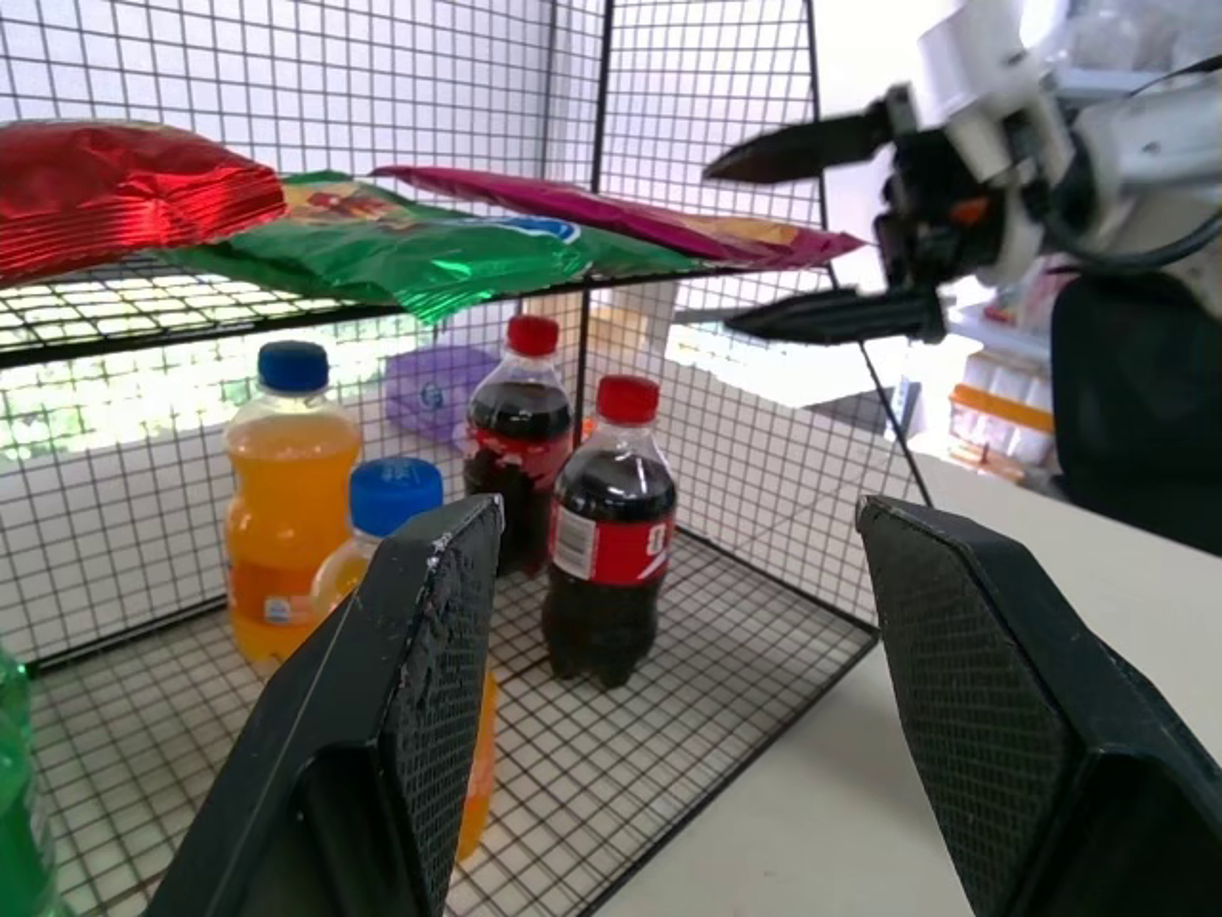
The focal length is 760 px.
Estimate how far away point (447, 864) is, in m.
0.074
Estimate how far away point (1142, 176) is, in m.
0.263
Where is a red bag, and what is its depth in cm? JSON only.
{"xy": [96, 191], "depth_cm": 14.0}
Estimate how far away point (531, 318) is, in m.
0.393
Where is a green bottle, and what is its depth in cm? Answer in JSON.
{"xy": [35, 870], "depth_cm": 20.1}
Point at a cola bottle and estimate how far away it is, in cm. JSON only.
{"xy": [613, 507], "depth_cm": 33.2}
